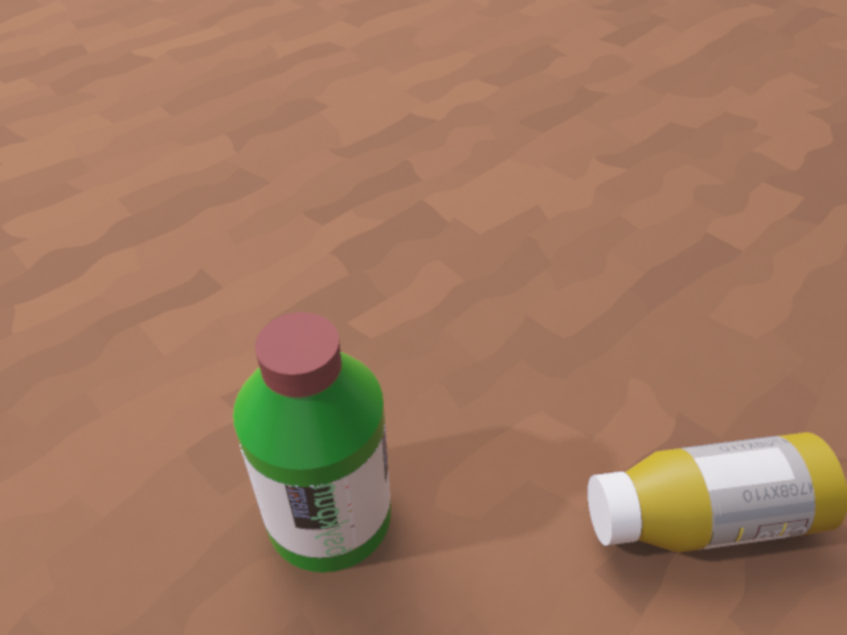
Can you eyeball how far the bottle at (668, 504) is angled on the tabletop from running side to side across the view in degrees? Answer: 8 degrees
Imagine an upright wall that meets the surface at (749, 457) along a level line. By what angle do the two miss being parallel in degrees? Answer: 79 degrees
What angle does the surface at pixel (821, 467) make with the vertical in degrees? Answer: 76 degrees
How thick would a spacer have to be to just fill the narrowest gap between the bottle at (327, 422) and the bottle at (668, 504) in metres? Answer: 0.091 m
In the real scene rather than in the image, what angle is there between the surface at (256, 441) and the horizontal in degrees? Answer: 56 degrees
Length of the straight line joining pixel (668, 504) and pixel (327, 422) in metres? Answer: 0.150 m
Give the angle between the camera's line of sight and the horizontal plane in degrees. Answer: 46 degrees
